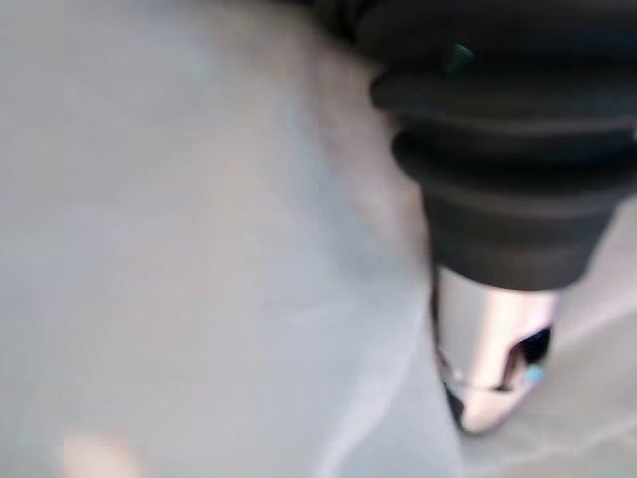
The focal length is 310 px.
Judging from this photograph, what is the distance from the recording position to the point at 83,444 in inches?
6.96
